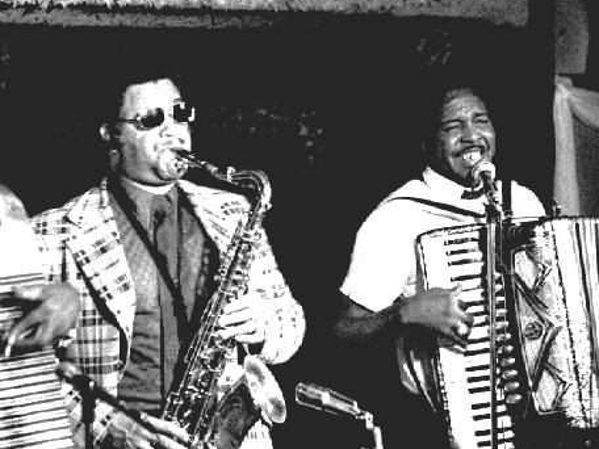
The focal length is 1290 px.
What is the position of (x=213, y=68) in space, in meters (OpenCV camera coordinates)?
(-0.30, -0.55, 4.55)

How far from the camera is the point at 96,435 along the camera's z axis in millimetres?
3770

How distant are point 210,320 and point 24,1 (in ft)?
3.91

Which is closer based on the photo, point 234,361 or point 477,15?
point 234,361

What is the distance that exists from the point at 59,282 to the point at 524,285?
4.89 ft

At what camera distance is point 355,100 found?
4.76m

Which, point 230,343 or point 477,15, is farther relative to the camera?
point 477,15

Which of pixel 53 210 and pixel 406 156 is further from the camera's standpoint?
pixel 406 156

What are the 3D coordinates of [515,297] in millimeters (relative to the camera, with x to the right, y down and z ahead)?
(702, 237, 4183)

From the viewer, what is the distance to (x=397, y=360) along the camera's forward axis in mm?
4229

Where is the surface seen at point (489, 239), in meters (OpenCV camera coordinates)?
(0.61, 0.05, 4.16)

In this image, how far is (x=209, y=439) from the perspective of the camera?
3897 mm

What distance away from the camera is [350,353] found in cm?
428

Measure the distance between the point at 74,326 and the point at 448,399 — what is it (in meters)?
1.22

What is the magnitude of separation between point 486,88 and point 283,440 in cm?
154

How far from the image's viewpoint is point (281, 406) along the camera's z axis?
3956 mm

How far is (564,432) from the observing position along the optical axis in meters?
4.18

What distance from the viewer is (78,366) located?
3798mm

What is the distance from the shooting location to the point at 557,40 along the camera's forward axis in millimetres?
5018

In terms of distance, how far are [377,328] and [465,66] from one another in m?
1.20

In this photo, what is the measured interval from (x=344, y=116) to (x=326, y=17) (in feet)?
1.27
